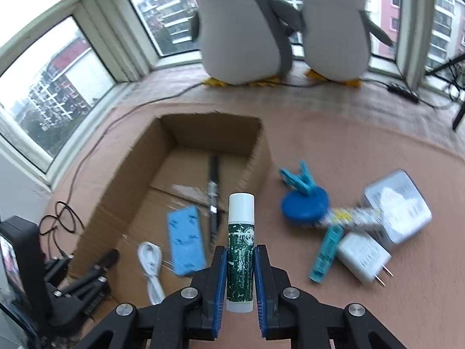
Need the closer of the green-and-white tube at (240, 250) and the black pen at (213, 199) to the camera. The green-and-white tube is closer to the camera.
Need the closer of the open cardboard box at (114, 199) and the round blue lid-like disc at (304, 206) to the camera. The round blue lid-like disc is closer to the camera.
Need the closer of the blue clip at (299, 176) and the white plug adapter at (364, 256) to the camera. The white plug adapter is closer to the camera.
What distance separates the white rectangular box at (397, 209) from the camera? Around 0.17m.
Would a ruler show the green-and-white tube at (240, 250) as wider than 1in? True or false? False.
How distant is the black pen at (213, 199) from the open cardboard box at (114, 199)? Around 0.13m.
